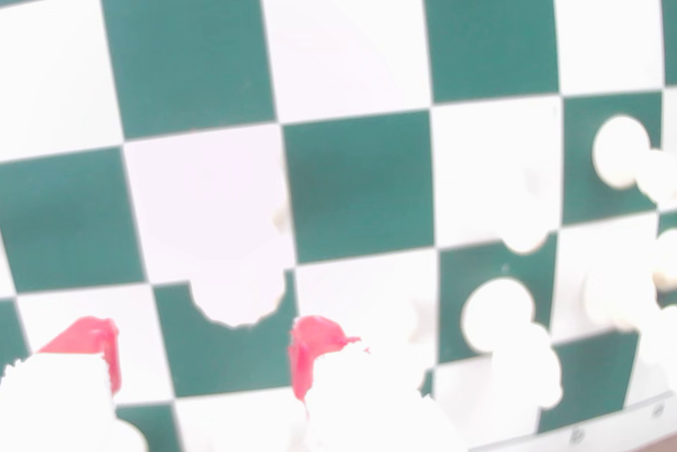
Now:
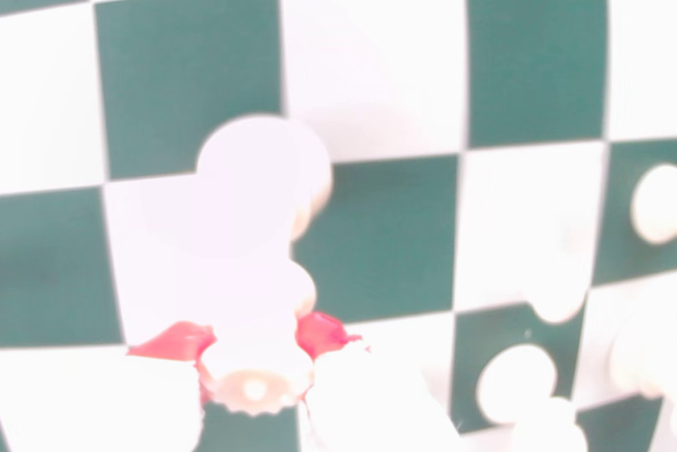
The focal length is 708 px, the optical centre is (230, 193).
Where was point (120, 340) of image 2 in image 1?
[143, 279]
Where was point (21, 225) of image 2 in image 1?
[47, 183]
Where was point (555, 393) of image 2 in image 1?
[534, 319]
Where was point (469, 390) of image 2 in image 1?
[455, 320]
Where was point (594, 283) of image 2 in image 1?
[563, 224]
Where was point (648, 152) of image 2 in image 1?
[604, 105]
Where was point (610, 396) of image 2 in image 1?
[587, 330]
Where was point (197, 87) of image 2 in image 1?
[195, 58]
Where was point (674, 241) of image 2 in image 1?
[634, 186]
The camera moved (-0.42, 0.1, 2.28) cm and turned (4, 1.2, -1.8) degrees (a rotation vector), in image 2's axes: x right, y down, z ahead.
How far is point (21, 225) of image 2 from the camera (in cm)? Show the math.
Same point in image 1: (47, 183)
Lens distortion: too large to triangulate
Estimated depth ≈ 15.1 cm
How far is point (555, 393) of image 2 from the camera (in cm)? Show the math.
Same point in image 1: (534, 319)
Lens distortion: too large to triangulate
Estimated depth ≈ 16.4 cm
